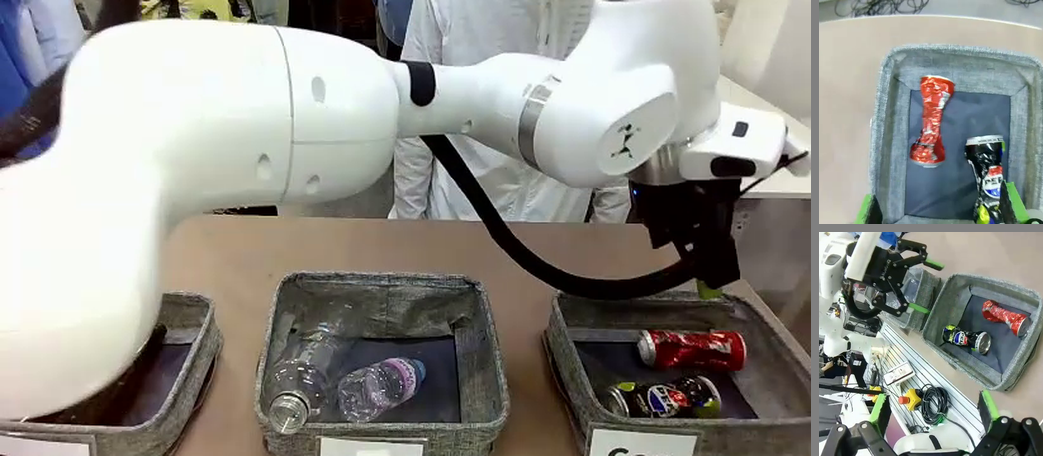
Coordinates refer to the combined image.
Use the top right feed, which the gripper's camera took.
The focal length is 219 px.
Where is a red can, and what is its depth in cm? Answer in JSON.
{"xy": [932, 122], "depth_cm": 29.1}
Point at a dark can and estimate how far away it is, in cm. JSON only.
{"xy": [986, 181], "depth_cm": 28.6}
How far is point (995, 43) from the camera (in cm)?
34.4
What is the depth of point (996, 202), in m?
0.279
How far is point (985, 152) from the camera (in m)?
0.288
